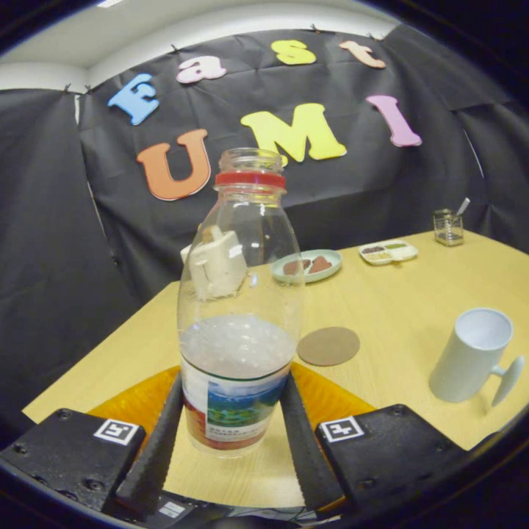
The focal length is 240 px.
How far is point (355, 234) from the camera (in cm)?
74.0
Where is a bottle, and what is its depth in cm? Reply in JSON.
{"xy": [241, 294], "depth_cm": 9.1}
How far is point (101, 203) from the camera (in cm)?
83.2
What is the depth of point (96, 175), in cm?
81.1
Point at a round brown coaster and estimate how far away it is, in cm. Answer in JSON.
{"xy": [329, 346], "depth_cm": 29.1}
